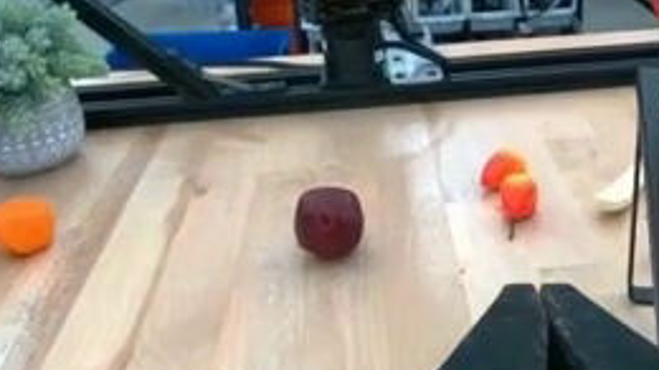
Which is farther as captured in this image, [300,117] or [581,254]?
[300,117]

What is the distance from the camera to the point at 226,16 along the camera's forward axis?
300.4 centimetres

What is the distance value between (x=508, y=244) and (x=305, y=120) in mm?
298

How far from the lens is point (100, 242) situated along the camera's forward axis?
59.8 cm

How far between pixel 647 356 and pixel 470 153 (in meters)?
0.592

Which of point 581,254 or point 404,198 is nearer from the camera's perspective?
point 581,254

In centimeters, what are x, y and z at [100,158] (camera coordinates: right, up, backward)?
(-19.3, 2.3, -74.0)

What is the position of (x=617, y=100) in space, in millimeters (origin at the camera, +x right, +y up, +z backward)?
(270, 80, -737)

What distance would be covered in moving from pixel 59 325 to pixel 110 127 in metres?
0.326

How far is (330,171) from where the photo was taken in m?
0.661

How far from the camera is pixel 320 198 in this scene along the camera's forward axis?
53.2 cm

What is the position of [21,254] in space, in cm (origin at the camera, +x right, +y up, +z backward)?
(-20.5, -4.7, -59.0)

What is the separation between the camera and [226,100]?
2.591 feet

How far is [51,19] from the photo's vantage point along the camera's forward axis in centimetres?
68.7

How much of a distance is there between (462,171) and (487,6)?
191.5cm

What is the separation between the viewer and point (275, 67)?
86.0 centimetres

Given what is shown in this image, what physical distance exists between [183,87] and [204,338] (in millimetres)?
367

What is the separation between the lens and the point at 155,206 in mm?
639

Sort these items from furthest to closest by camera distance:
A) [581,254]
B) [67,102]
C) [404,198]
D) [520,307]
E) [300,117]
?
[300,117] → [67,102] → [404,198] → [581,254] → [520,307]

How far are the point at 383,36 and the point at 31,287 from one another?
0.412m

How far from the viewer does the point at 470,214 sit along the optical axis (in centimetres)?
57.2

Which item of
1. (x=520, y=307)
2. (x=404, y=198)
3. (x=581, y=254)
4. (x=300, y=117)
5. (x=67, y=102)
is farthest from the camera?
(x=300, y=117)

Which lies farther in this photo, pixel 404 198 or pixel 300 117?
pixel 300 117
